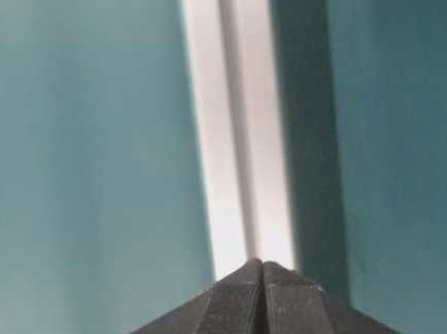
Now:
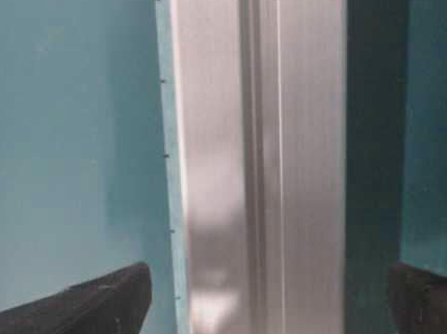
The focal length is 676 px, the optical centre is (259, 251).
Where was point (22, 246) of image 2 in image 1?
[105, 135]
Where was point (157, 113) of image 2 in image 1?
[181, 44]
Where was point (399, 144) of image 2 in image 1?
[326, 49]
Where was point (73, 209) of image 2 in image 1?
[135, 108]
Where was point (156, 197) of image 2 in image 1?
[184, 96]
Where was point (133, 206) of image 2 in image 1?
[170, 103]
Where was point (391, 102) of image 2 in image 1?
[318, 23]
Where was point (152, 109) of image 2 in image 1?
[178, 42]
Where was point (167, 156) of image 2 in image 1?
[189, 70]
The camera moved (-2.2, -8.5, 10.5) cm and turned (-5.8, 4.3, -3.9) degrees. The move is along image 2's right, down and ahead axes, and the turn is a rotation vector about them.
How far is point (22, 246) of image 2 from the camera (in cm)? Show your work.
Same point in image 1: (105, 135)
Lens distortion: small
With the camera's turn undone = (105, 135) rotated by (5.8, -4.3, 3.9) degrees = (57, 47)
Disparity in y = 47 − 246 = -199 px
Pixels from centre = 47 − 251 = -204 px
Depth = (focal length × move down − pixels from centre × move ahead) ÷ disparity = (676 × (-8.5) − (-204) × 10.5) ÷ (-199) = (-5746 − (-2142)) ÷ (-199) = -3604 ÷ (-199) = 18.1 cm
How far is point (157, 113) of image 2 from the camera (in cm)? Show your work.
Same point in image 1: (181, 44)
Lens distortion: small
With the camera's turn undone = (181, 44) rotated by (5.8, -4.3, 3.9) degrees = (143, -43)
Disparity in y = -43 − 113 = -156 px
Pixels from centre = -43 − 251 = -294 px
Depth = (focal length × move down − pixels from centre × move ahead) ÷ disparity = (676 × (-8.5) − (-294) × 10.5) ÷ (-156) = (-5746 − (-3087)) ÷ (-156) = -2659 ÷ (-156) = 17.0 cm
